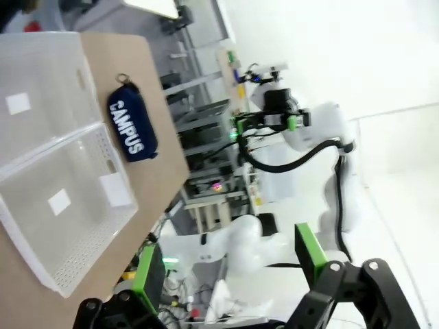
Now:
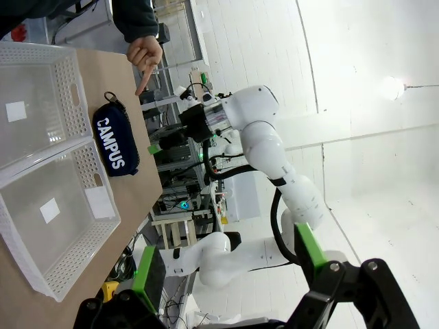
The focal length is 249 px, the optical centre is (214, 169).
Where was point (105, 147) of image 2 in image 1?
[121, 131]
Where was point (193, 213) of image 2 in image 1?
[227, 195]
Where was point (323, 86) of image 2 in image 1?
[354, 59]
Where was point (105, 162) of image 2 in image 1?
[121, 147]
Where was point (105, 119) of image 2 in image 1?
[119, 102]
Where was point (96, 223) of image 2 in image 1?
[112, 212]
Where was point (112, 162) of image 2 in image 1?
[129, 147]
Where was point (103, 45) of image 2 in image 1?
[125, 32]
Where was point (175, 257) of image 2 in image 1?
[202, 243]
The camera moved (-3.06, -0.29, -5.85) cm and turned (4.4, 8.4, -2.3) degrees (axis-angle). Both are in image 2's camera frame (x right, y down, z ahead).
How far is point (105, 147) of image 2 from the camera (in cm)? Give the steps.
Same point in image 1: (121, 131)
Lens distortion: too large to triangulate
Estimated depth ≈ 63.5 cm
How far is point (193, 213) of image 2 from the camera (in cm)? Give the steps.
Same point in image 1: (227, 195)
Lens distortion: small
Without the rotation = (227, 195) rotated by (-4.4, -8.4, 2.3) degrees = (189, 214)
Shift in x = 189 − 193 = -4 px, too small to triangulate
Estimated depth ≈ 227.0 cm
